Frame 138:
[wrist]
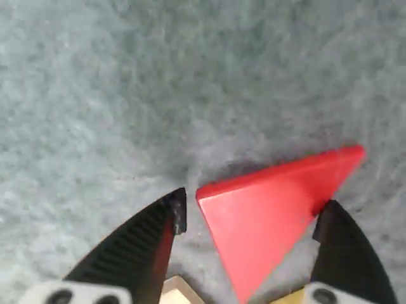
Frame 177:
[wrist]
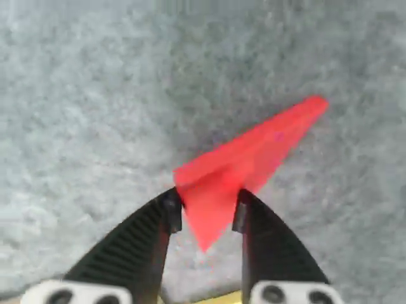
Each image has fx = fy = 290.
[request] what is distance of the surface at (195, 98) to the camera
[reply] 12.6 cm
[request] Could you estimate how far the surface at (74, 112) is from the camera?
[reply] 13.6 cm
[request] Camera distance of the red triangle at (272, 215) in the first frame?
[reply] 12.4 cm
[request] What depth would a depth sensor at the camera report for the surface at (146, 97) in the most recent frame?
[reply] 12.8 cm
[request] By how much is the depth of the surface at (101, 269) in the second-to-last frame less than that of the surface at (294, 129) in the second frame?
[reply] 3.9 cm
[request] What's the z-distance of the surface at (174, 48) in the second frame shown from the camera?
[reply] 11.8 cm
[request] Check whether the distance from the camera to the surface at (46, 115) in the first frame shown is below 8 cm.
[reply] no
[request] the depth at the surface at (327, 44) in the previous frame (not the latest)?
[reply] 10.0 cm
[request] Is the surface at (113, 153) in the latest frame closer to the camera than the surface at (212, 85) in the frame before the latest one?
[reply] no
